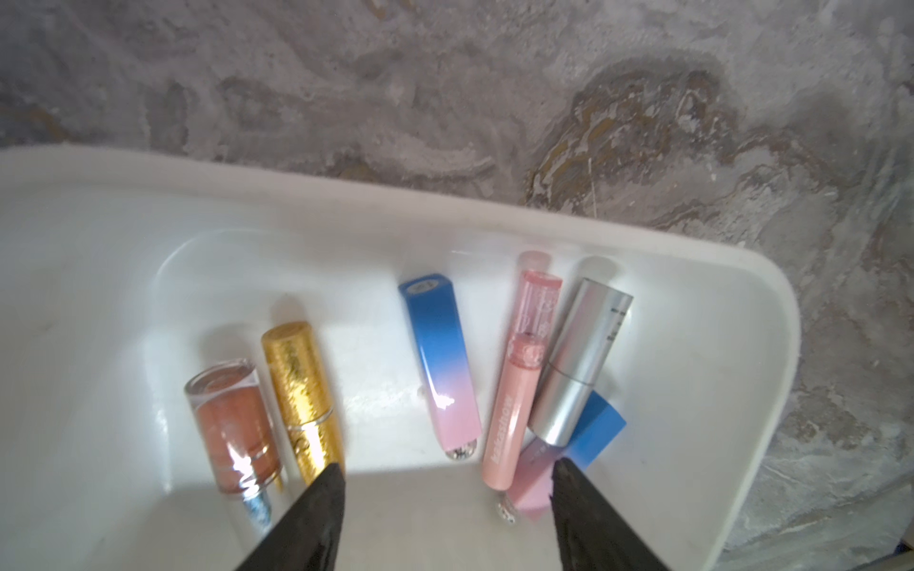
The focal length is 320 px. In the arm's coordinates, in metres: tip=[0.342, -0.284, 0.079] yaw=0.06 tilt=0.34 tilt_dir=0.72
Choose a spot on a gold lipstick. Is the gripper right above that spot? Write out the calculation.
Gold lipstick: pixel (290, 343)
Going straight down, the gripper lands at: (415, 376)
Error right in the image ~ -0.048 m
Error up in the image ~ 0.026 m
Image right, in the arm's axes = (cos(yaw), sin(yaw)) = (cos(0.06), sin(0.06)) = (0.998, 0.060)
Image up, in the arm's axes = (-sin(yaw), cos(yaw)) = (-0.060, 0.998)
Move = error right * image right + error up * image up = -0.048 * (0.998, 0.060) + 0.026 * (-0.060, 0.998) = (-0.049, 0.023) m
New position = tip + move = (0.342, -0.284) + (-0.049, 0.023) = (0.293, -0.261) m
Distance to move = sqrt((-0.049)**2 + 0.023**2) = 0.054 m
Lined up (within 0.02 m)? 0.054 >= 0.02, so no
